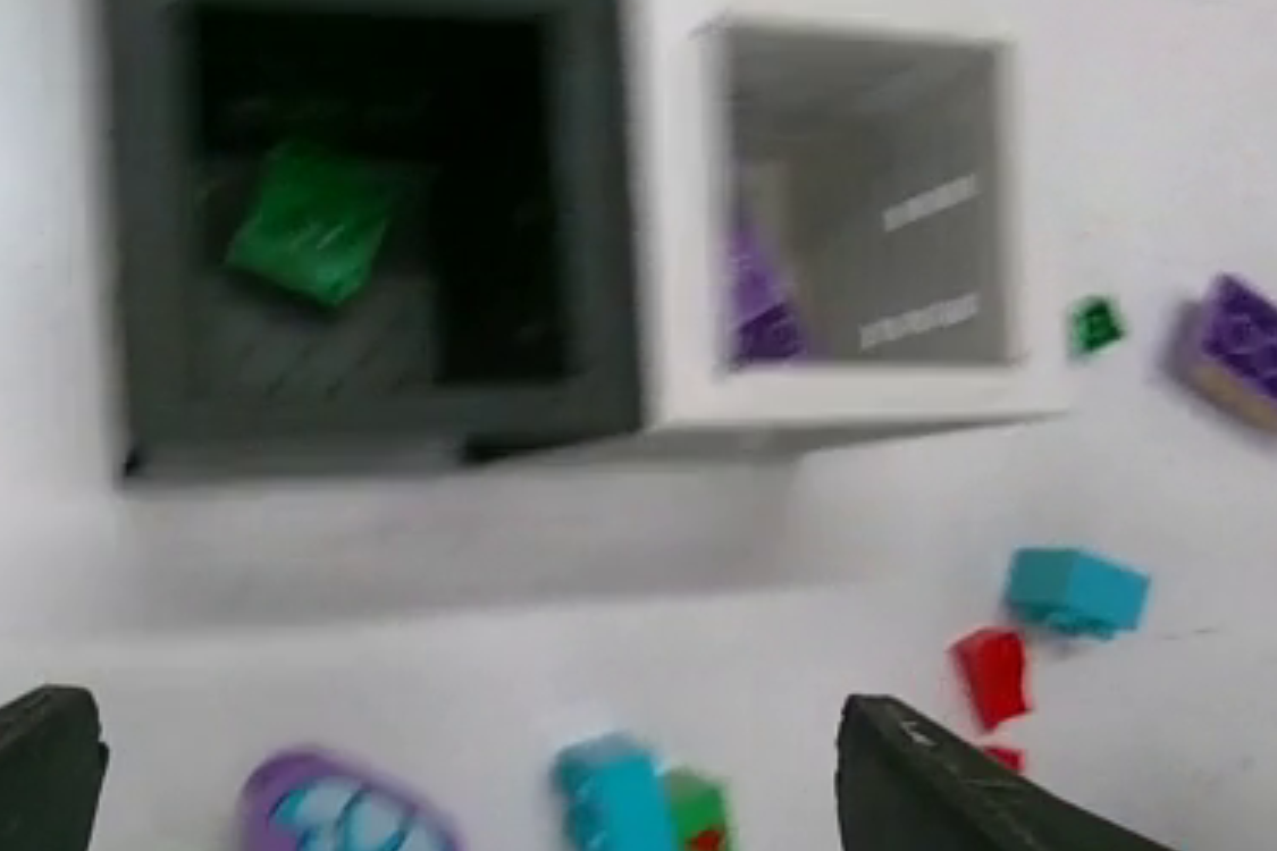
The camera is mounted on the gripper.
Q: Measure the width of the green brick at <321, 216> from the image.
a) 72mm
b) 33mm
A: b) 33mm
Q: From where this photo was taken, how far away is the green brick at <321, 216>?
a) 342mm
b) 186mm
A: a) 342mm
